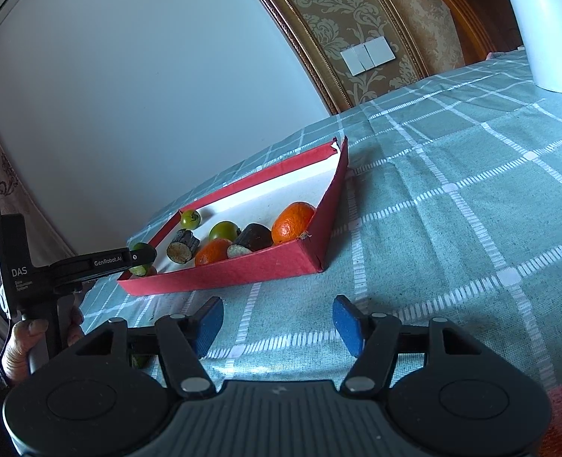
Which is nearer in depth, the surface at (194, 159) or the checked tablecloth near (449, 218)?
The checked tablecloth near (449, 218).
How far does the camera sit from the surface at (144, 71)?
Roughly 31.3 inches.
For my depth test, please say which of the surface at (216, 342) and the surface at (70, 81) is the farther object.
The surface at (70, 81).
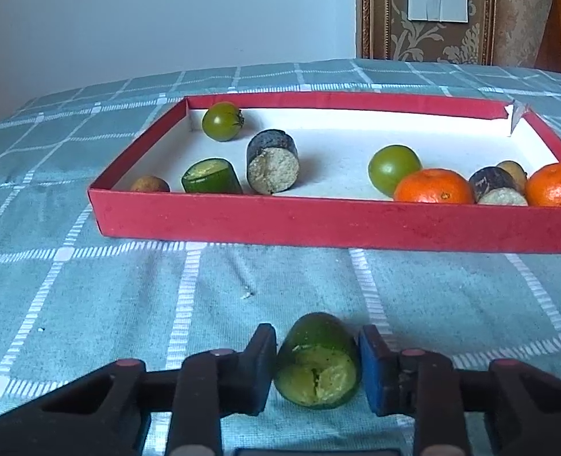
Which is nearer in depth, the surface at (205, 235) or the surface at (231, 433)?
The surface at (231, 433).
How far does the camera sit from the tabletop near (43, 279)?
Roughly 9.0 inches.
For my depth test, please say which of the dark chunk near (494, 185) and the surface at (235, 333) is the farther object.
The dark chunk near (494, 185).
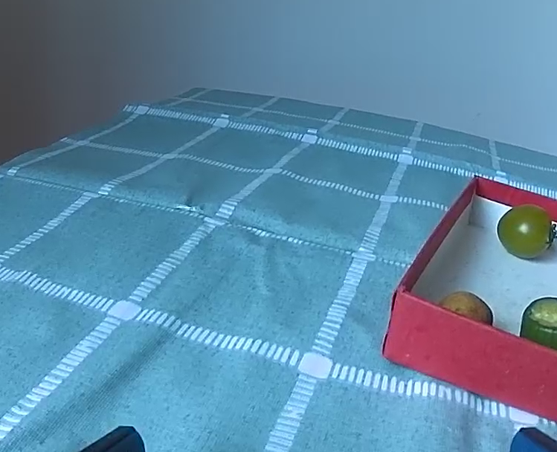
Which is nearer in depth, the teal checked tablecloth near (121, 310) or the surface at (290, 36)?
The teal checked tablecloth near (121, 310).
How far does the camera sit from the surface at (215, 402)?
Roughly 7.8 inches.
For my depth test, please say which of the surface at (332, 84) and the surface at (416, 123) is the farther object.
The surface at (332, 84).
